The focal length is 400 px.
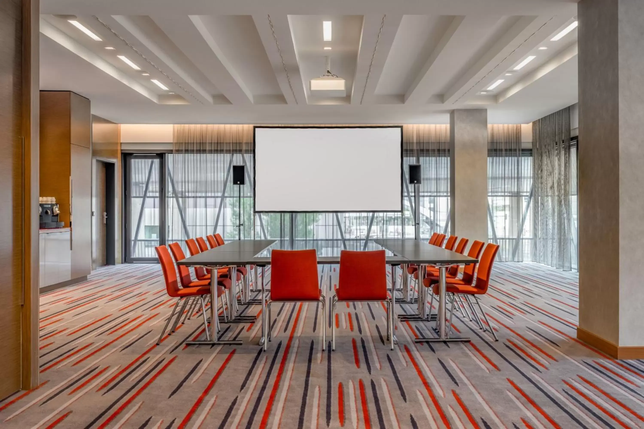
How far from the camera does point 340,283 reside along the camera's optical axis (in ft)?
13.3

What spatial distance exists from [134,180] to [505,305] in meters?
9.37

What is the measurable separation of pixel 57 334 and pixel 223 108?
5.43m

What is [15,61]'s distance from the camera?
3074mm

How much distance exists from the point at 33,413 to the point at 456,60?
6309 millimetres

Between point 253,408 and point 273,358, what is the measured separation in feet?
3.15

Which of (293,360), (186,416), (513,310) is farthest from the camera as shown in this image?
(513,310)

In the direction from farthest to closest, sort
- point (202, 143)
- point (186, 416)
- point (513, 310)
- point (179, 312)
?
point (202, 143) → point (513, 310) → point (179, 312) → point (186, 416)

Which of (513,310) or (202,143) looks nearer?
(513,310)

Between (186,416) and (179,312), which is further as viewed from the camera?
(179,312)

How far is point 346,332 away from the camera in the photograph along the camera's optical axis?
4.58m

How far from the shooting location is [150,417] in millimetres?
2707

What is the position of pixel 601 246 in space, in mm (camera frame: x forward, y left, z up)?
(3934, -2740, -311)

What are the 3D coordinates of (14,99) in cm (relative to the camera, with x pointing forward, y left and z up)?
(308, 236, 88)

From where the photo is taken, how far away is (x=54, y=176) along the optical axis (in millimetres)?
7238

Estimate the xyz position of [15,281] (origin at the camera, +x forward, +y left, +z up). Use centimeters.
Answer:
(306, 234, -51)

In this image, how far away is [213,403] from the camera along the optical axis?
2898 millimetres

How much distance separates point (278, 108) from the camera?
846 cm

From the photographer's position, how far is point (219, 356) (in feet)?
12.7

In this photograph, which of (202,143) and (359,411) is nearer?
(359,411)

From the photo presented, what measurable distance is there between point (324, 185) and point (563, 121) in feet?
18.6

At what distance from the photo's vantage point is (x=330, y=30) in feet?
17.2

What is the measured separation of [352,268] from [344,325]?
3.79ft
